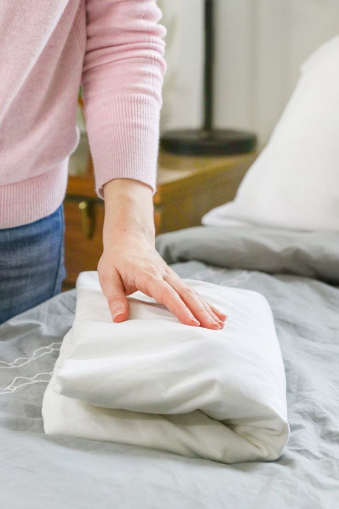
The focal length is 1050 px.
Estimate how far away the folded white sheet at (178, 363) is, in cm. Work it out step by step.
Opposite edges: (45, 390), (286, 388)
Actual size ≈ 23.5 cm
Size in the image = √((286 − 45)² + (390 − 388)²) = 241 px
Distance = focal length × actual size / size in the image = 1050 × 23.5 / 241 = 102.4 cm
